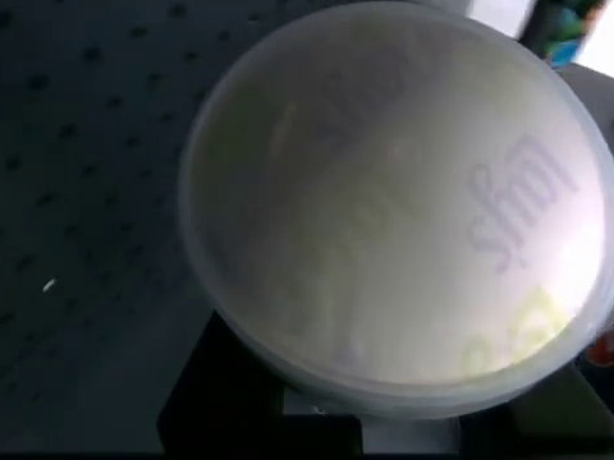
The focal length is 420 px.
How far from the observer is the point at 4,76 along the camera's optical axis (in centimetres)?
18.0

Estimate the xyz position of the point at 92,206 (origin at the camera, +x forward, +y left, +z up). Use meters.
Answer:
(0.243, 0.121, 0.013)

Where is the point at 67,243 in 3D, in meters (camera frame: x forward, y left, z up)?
(0.243, 0.135, -0.008)

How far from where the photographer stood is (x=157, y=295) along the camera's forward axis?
326mm

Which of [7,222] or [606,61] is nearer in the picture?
[7,222]

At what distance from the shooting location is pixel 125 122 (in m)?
0.232

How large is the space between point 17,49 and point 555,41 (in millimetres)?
437

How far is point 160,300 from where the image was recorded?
0.328 meters

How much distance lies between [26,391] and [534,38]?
1.704 ft

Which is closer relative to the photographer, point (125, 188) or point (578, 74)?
point (125, 188)

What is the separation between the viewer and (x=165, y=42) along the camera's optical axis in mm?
228

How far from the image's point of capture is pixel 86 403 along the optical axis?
0.937ft

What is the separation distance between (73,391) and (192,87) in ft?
0.718

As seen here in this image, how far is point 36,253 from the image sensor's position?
0.232 meters

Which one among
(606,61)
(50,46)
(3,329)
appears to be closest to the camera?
(50,46)

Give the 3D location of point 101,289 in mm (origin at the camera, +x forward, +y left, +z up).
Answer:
(280, 134, -39)

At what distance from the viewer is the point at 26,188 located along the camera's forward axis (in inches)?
8.26

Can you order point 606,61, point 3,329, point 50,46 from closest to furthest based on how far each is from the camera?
point 50,46
point 3,329
point 606,61

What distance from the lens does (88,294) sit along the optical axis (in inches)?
10.81

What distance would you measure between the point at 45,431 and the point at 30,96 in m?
0.213

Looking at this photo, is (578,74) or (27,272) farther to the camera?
(578,74)
